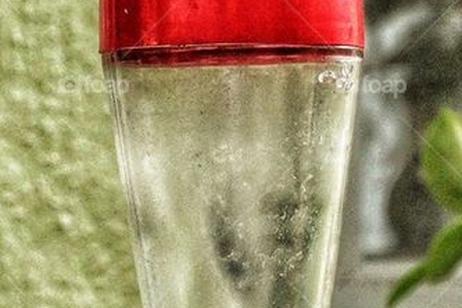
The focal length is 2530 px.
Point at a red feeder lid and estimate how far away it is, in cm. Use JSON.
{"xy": [232, 11], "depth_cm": 74.3}
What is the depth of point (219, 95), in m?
0.875
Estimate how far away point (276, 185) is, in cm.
89.7
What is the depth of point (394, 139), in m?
1.238
